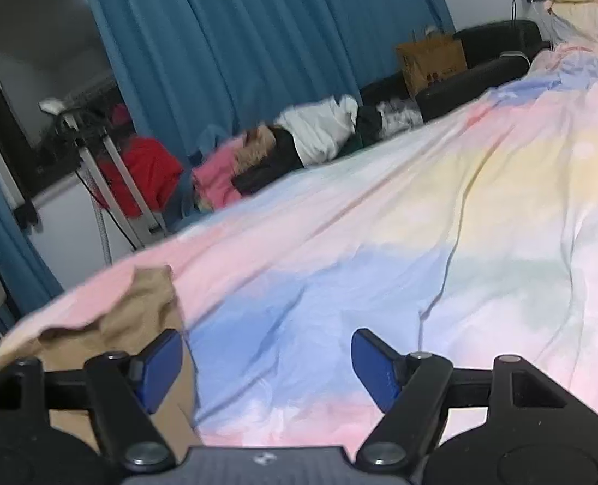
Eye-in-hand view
Q1. From where this photo was taken, how far away is the curtains at (259, 11)? Roughly is fine. Answer in a sentence.
A1. The curtains at (259, 11) sits 5 ft from the camera.

Q2. Could you tell me how far apart the pastel bedsheet at (450, 239) and the curtains at (259, 11) really are? Roughly is fine. Answer in a sentence.
A2. Measured point to point, the pastel bedsheet at (450, 239) and the curtains at (259, 11) are 5 ft apart.

Q3. So how far away from us is the spot at pixel (26, 214) in this picture? Roughly is fine. Answer in a sentence.
A3. The spot at pixel (26, 214) is at a depth of 5 ft.

Q4. need distance the spot at pixel (26, 214) to the spot at pixel (123, 116)
Roughly is fine. Answer in a sentence.
A4. The estimated distance from the spot at pixel (123, 116) to the spot at pixel (26, 214) is 2 ft.

Q5. The pastel bedsheet at (450, 239) and the spot at pixel (123, 116): which of them is farther from the lens? Answer in a sentence.
A5. Given the pastel bedsheet at (450, 239) and the spot at pixel (123, 116), the farther one from the lens is the spot at pixel (123, 116).

Q6. Between the spot at pixel (126, 282) and the spot at pixel (312, 13), how far is it? Roughly is fine. Answer in a sentence.
A6. A straight line from the spot at pixel (312, 13) to the spot at pixel (126, 282) would be 5 ft long.

Q7. Depth to the spot at pixel (221, 13), please. Roughly is fine. Answer in a sentence.
A7. The camera sees the spot at pixel (221, 13) at a depth of 5 ft.

Q8. How far from the camera would you say the spot at pixel (258, 14) is? Roughly is fine. Answer in a sentence.
A8. Along the camera's viewing axis, the spot at pixel (258, 14) is 5 ft out.

